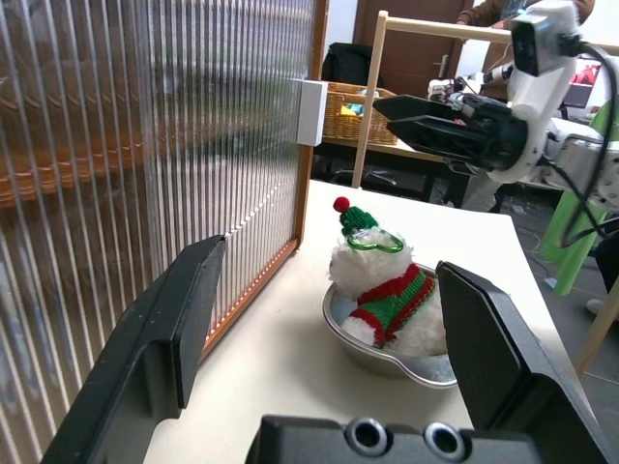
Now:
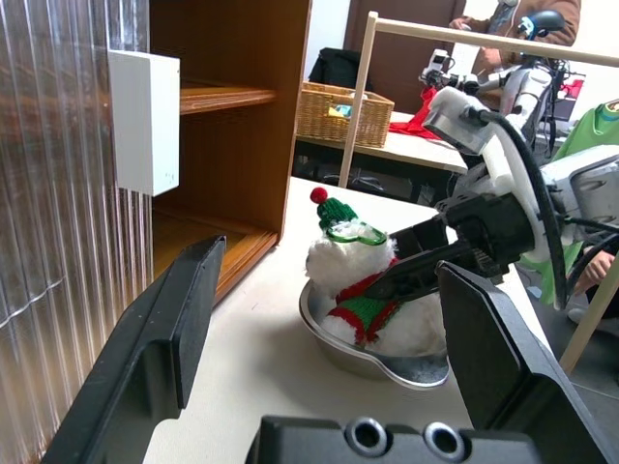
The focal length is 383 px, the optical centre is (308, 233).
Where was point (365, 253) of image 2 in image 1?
[384, 260]
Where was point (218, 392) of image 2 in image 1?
[251, 392]
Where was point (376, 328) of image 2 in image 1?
[394, 329]
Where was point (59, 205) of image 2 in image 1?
[118, 235]
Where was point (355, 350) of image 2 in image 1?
[374, 350]
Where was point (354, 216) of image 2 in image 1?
[374, 224]
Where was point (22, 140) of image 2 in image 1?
[91, 184]
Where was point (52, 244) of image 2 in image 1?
[113, 268]
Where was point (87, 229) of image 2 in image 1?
[140, 253]
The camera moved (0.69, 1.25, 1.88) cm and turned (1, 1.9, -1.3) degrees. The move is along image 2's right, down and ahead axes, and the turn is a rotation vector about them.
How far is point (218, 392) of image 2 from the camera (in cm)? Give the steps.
In image 1: (251, 392)
Lens distortion: small
Without the rotation = (251, 392) rotated by (-1, -1.9, 1.3) degrees = (234, 399)
Disparity in x = 234 - 218 = 16 px
Pixels from centre = 234 - 308 = -74 px
Depth = (focal length * move right - pixels from centre * move ahead) / disparity = (383 * 0.69 - (-74) * 1.88) / 16 = (264.27 - (-139.12)) / 16 = 403.39 / 16 = 25.2 cm
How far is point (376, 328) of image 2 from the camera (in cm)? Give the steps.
In image 1: (394, 329)
Lens distortion: small
Without the rotation = (394, 329) rotated by (-1, -1.9, 1.3) degrees = (379, 337)
Disparity in y = 337 - 328 = 9 px, too small to triangulate
Depth ≈ 26.4 cm
